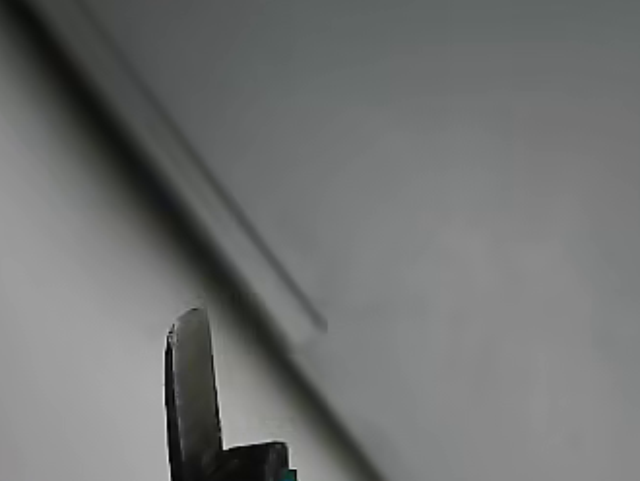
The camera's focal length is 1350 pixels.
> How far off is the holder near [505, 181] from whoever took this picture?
Roughly 0.300 metres from the viewpoint.
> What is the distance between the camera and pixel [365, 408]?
Depth: 0.289 metres.
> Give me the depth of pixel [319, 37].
0.298 metres from the camera.
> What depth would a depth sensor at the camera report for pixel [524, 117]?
Somewhere near 0.302 metres.
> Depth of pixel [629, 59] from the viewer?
That's 0.307 metres.
